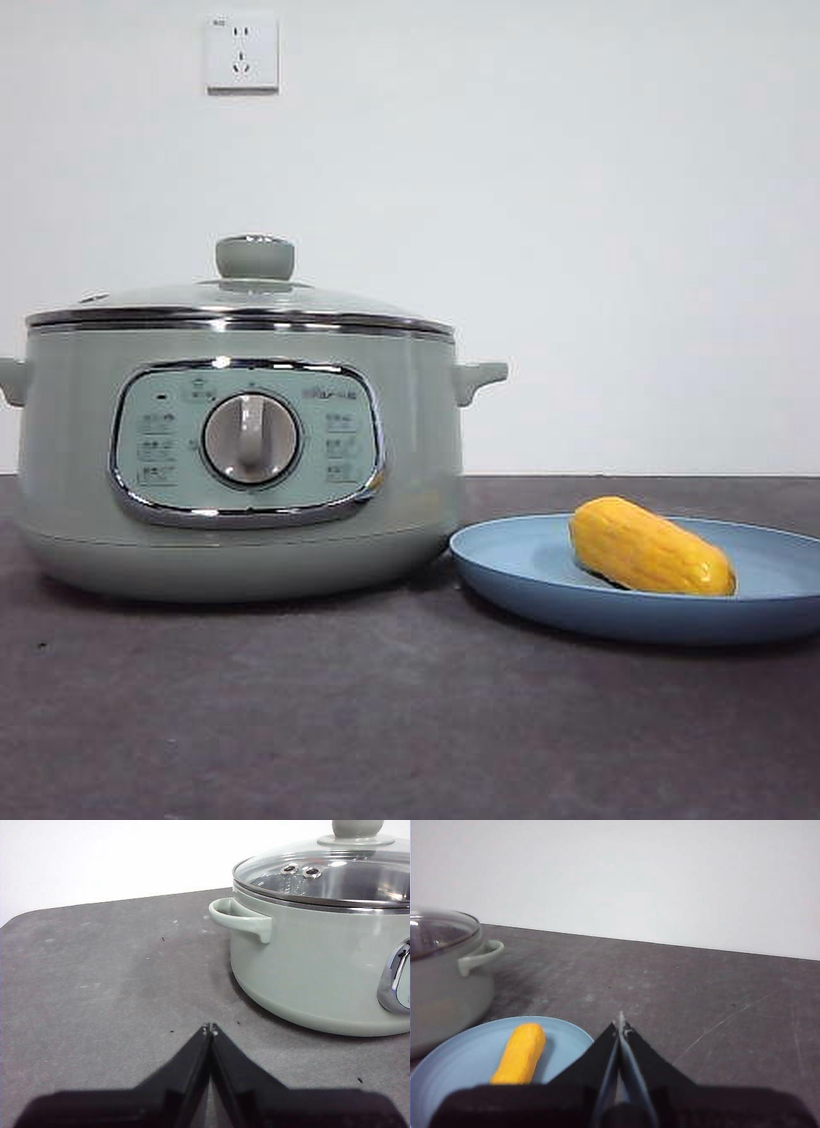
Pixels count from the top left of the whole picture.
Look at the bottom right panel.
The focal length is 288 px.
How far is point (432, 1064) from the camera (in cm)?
32.5
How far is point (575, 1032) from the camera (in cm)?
38.6
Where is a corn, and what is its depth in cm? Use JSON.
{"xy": [520, 1053], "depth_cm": 31.8}
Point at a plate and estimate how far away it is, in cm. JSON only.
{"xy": [454, 1064], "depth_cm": 33.9}
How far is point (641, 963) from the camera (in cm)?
65.3
